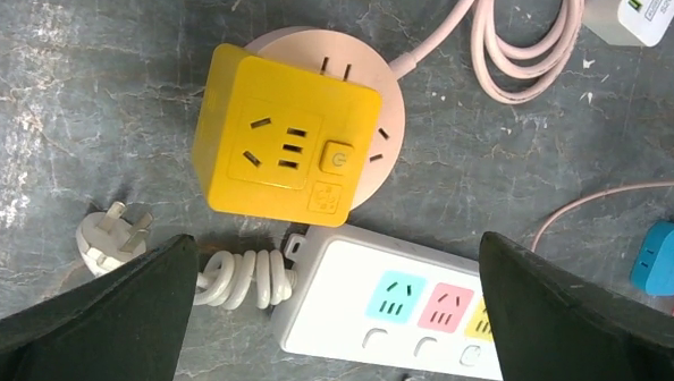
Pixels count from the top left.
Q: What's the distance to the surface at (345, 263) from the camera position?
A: Close to 11.1 inches.
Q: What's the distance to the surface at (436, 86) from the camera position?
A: Close to 11.8 inches.
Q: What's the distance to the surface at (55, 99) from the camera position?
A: Close to 9.0 inches.
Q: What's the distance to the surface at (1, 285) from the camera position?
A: Close to 9.7 inches.
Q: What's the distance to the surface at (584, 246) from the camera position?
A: Close to 15.8 inches.
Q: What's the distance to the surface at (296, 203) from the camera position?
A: Close to 7.7 inches.
